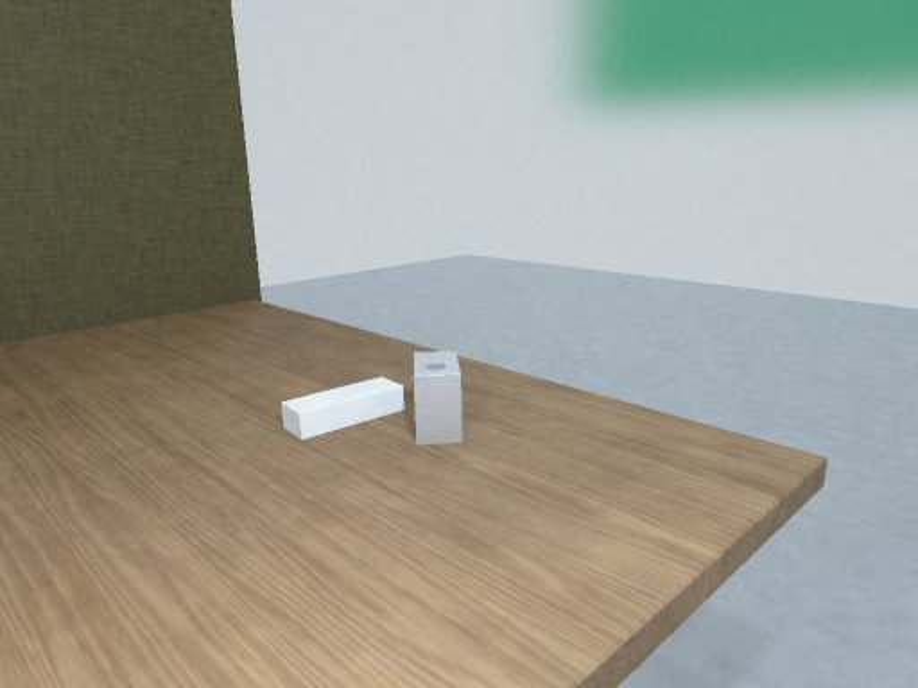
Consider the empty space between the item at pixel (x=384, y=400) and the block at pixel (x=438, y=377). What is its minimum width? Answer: 0.019 meters.
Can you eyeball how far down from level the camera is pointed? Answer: 16 deg.
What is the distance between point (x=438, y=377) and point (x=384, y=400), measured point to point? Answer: 0.105 meters.
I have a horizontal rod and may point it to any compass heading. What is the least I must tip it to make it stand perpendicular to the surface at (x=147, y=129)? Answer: 0 deg.
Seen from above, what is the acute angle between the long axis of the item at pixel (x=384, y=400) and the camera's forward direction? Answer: 52 deg.
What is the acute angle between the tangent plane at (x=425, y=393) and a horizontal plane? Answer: 90 deg.
